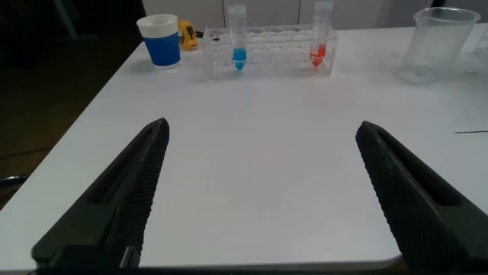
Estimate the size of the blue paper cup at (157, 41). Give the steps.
True size ≈ 10.6 cm
Opposite edges: (156, 15), (160, 68)
Apparent size = √((160 - 156)² + (68 - 15)²) = 53 px
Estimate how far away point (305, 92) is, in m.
0.421
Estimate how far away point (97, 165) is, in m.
0.316
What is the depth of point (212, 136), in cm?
34.8
